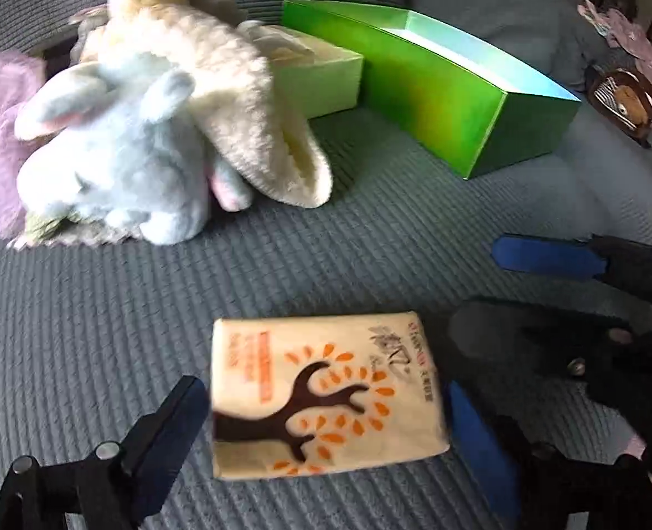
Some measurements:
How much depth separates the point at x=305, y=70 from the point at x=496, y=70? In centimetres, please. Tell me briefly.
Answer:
About 13.3 centimetres further away.
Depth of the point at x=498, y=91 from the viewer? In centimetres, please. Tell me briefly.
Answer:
Somewhere near 16.2 centimetres.
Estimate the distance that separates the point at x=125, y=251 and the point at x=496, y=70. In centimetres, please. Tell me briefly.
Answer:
About 41.7 centimetres, straight-line.
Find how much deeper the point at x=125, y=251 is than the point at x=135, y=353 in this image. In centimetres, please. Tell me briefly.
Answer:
2.6 centimetres behind.
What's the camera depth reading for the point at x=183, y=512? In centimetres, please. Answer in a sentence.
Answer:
The camera is 7.5 centimetres from the point at x=183, y=512.
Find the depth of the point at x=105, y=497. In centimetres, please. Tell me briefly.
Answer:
Depth: 4.5 centimetres.
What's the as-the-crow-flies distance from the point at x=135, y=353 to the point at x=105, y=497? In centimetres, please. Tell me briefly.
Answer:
approx 6.5 centimetres
